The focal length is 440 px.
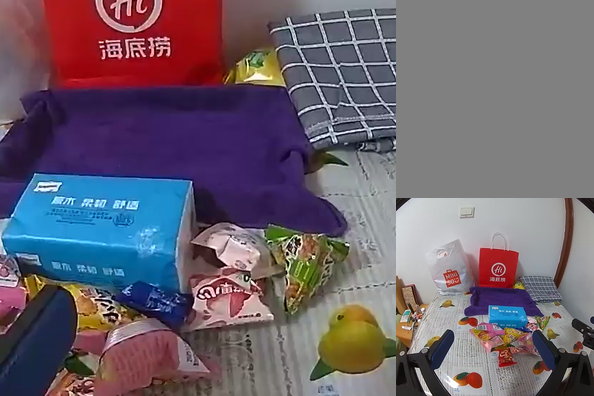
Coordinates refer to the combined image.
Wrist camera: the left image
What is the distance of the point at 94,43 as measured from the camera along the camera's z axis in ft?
1.769

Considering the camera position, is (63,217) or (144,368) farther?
(63,217)

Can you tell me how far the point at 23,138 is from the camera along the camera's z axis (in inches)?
19.85

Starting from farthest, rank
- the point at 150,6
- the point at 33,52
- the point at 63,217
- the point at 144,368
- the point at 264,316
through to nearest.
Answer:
the point at 33,52, the point at 150,6, the point at 63,217, the point at 264,316, the point at 144,368

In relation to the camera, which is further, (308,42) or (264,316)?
(308,42)

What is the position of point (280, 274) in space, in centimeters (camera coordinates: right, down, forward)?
(6.9, 6.6, 37.2)

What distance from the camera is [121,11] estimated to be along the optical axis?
0.507 metres

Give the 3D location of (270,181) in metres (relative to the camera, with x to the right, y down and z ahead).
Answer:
(0.075, -0.017, 0.456)

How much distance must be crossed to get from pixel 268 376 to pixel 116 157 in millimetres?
309

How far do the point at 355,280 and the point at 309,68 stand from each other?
297 millimetres

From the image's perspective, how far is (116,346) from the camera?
0.857 ft

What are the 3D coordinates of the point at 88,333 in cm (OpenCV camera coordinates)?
(-7.4, 9.0, 28.1)

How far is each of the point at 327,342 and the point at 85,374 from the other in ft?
0.601

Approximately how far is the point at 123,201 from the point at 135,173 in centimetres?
12.4

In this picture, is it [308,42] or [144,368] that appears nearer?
[144,368]

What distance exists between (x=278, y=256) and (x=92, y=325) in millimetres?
157

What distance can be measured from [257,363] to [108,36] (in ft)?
1.389

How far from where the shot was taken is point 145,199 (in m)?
0.366

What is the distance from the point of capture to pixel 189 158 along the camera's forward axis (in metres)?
0.499

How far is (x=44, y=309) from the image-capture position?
0.099 meters

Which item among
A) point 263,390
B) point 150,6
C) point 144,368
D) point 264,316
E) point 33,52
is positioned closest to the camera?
point 144,368

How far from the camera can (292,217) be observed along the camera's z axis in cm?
40.1

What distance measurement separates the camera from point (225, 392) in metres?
0.291
